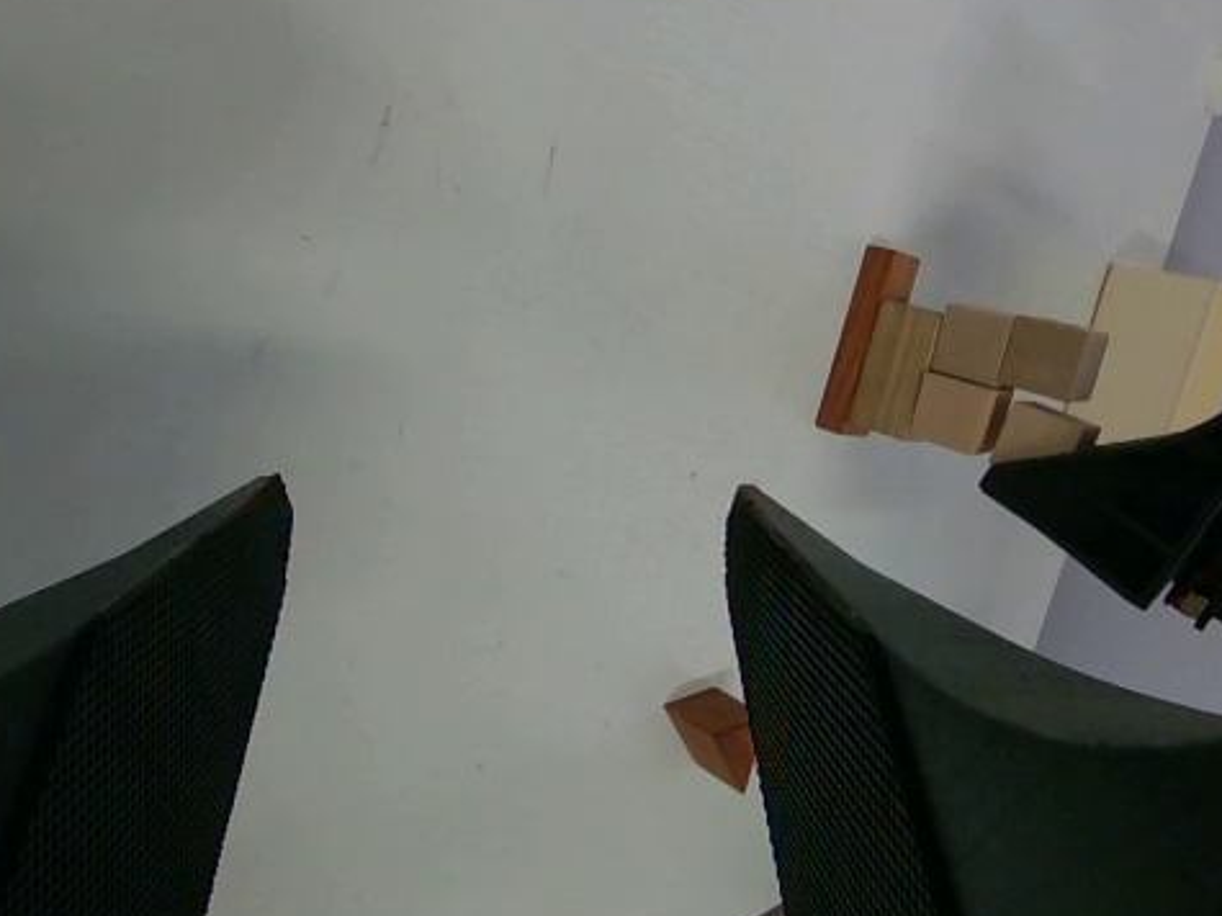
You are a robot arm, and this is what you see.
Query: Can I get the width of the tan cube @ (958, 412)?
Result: 3.4 cm
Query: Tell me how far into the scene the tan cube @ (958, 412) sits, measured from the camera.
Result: 43.4 cm
